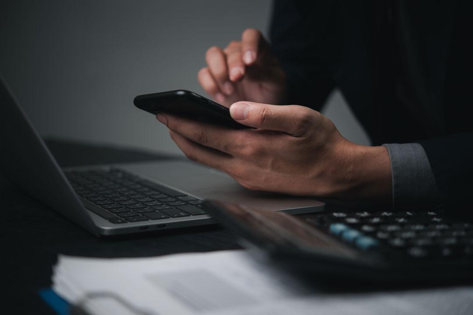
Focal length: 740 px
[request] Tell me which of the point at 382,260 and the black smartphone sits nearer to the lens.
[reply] point at 382,260
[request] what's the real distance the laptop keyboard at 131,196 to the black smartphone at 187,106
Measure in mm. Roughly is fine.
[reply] 121
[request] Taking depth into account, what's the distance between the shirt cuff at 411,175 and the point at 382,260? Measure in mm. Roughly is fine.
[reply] 234
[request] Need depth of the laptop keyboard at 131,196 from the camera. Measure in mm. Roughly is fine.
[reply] 728
